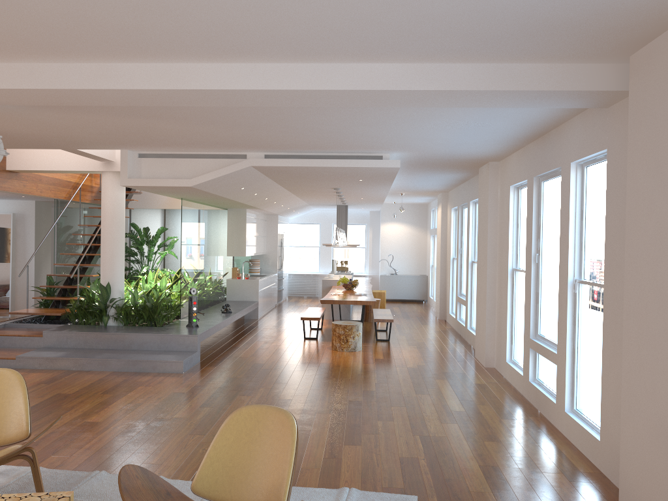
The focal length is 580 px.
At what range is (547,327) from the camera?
5705 millimetres

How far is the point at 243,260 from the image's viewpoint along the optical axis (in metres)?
13.6

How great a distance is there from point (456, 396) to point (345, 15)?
14.4ft

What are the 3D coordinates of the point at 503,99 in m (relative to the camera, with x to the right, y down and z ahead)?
(1.17, -1.04, 3.98)

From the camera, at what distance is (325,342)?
934 cm

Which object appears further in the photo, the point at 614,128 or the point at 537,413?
the point at 537,413

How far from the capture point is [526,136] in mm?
5736

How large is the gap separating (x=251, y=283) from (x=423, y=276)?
5699 mm

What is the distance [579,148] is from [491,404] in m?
2.69

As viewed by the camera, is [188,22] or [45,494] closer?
[45,494]

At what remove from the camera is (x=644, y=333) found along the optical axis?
3311 millimetres

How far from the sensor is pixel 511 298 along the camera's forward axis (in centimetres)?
699

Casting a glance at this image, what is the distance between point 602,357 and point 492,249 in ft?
11.5

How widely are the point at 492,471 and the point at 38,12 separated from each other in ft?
13.3

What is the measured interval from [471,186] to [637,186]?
6106 millimetres

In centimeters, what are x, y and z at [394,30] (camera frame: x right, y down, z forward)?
(33, -121, 320)

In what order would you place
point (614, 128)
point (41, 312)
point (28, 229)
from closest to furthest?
point (614, 128), point (41, 312), point (28, 229)

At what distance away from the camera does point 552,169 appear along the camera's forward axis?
17.7 ft

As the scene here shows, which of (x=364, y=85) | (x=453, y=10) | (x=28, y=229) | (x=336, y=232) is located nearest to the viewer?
(x=453, y=10)

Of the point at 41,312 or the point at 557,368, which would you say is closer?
the point at 557,368

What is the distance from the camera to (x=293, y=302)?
1528 centimetres

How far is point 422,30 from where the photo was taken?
3.18m

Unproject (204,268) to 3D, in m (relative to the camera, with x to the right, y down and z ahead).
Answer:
(-2.31, 0.32, 10.32)
